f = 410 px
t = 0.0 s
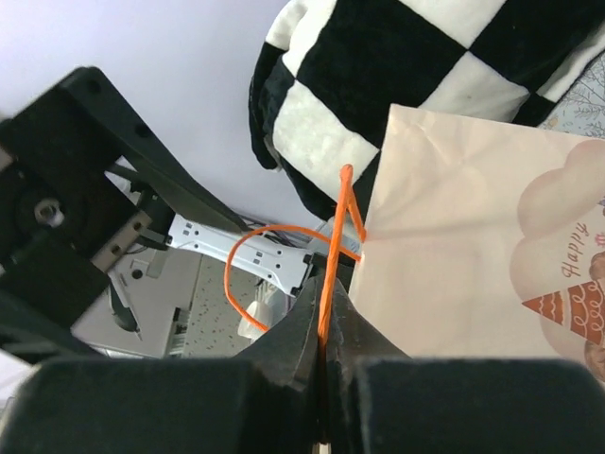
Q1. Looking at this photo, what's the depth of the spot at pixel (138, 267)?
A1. 929mm.

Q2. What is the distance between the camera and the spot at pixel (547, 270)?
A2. 167mm.

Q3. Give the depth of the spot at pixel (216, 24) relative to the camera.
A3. 637mm.

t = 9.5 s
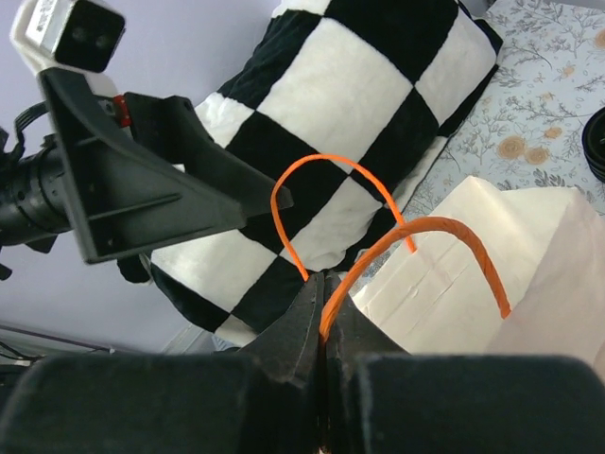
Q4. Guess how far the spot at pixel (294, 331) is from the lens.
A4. 90mm.

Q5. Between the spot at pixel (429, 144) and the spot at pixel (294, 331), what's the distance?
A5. 599mm.

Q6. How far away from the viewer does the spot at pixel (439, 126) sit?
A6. 614mm.

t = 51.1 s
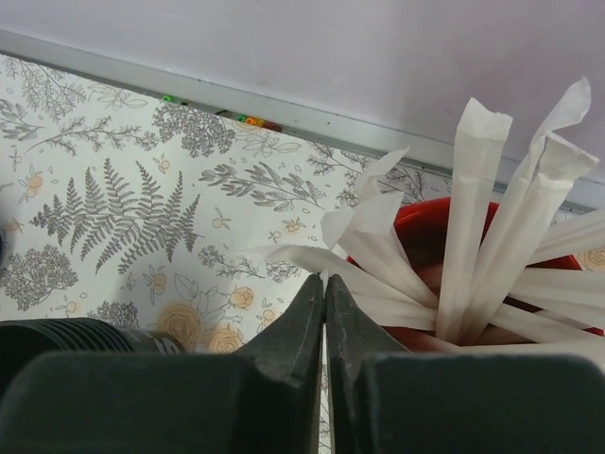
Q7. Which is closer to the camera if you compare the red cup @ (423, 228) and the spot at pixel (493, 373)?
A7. The spot at pixel (493, 373).

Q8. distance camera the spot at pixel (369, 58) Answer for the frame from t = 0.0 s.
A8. 464mm.

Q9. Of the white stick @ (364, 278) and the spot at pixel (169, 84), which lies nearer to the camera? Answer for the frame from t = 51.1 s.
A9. The white stick @ (364, 278).

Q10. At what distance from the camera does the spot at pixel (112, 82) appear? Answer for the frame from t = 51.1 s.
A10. 396mm.

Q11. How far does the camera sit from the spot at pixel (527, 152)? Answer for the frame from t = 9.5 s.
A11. 555mm.

